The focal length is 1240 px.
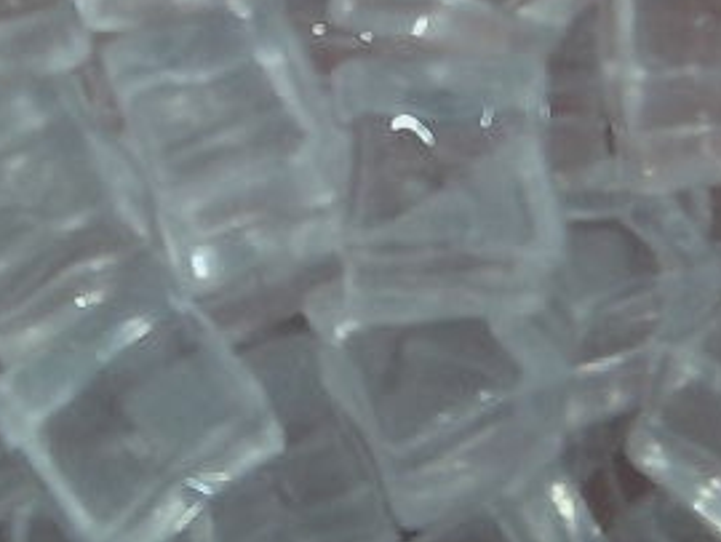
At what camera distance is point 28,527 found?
14.1cm

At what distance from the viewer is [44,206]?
5.11 inches

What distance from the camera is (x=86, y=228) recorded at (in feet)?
0.43

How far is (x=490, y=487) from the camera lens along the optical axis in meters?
0.14

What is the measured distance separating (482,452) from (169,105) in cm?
5.2

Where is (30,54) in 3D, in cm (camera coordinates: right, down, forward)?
(-3.5, -2.3, 12.8)

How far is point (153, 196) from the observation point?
0.431ft

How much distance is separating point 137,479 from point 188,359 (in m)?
0.01

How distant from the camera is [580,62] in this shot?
0.14 metres

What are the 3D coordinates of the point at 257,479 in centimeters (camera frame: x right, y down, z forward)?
(-1.2, 2.3, 14.1)

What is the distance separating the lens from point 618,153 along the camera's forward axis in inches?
5.50

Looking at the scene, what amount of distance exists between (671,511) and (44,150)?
0.08 metres

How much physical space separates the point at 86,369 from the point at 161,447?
1.2 cm

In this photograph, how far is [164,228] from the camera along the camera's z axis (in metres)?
0.13

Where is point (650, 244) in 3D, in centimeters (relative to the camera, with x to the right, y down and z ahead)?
(3.2, -0.3, 14.2)

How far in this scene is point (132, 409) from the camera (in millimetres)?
134

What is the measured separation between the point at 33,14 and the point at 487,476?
0.07 meters
